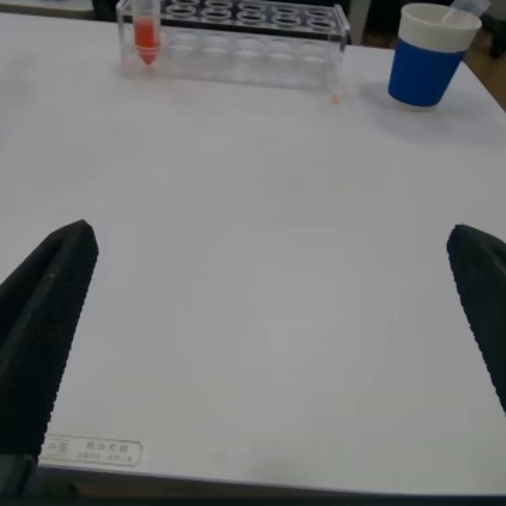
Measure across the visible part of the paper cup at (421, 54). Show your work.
Actual size: about 6.4 cm
Opposite edges: (396, 50), (460, 61)
Apparent size = sqrt((460 - 396)^2 + (61 - 50)^2) = 65 px
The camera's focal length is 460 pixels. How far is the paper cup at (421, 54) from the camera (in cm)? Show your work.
Depth = focal length * actual size / apparent size = 460 * 6.4 / 65 = 45.3 cm
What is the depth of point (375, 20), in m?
2.888
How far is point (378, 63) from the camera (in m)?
0.584
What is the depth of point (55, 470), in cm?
21.0
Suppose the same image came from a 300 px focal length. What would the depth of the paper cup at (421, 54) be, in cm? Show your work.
Depth = focal length * actual size / apparent size = 300 * 6.4 / 65 = 29.5 cm
